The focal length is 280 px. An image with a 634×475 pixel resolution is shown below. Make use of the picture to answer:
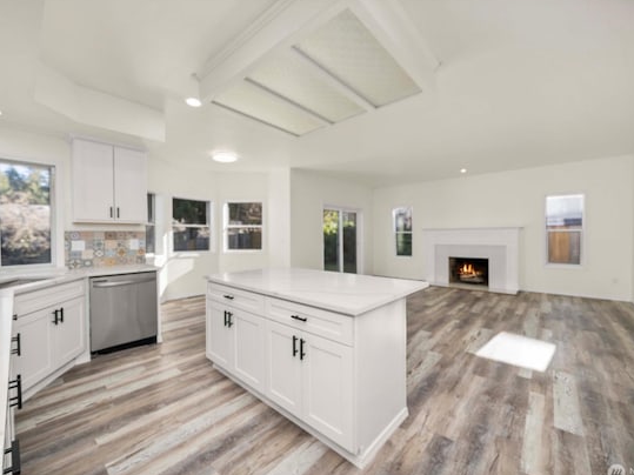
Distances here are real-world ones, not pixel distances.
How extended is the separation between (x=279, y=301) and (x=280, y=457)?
89cm

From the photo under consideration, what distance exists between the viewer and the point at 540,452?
160 cm

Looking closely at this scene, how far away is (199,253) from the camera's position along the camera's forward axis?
571 centimetres

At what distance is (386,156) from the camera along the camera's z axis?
471 centimetres

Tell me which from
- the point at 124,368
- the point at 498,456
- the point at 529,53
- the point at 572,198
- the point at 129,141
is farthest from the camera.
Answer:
the point at 572,198

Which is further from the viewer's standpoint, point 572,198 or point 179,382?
point 572,198

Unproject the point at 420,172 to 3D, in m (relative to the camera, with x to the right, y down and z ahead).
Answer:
(2.20, -1.38, 5.92)

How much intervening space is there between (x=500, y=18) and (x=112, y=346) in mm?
4349

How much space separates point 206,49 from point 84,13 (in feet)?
2.36

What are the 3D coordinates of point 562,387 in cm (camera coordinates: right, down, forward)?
(202, 123, 225)

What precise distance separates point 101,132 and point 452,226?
657cm

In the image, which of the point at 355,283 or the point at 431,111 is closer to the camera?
the point at 355,283

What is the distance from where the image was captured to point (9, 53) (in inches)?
71.1

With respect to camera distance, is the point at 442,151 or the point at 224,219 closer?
the point at 442,151

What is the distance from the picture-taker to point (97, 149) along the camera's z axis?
124 inches

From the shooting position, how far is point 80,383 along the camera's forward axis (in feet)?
7.80

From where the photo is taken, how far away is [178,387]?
91.2 inches

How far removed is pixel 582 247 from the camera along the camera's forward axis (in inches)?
203

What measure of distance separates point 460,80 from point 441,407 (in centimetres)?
270

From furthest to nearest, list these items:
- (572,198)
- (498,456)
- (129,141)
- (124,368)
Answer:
(572,198) > (129,141) > (124,368) > (498,456)

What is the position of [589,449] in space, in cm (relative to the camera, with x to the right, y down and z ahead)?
(162, 126, 161)

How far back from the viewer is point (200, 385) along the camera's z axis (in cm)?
235

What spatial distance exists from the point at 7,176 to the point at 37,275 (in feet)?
3.75
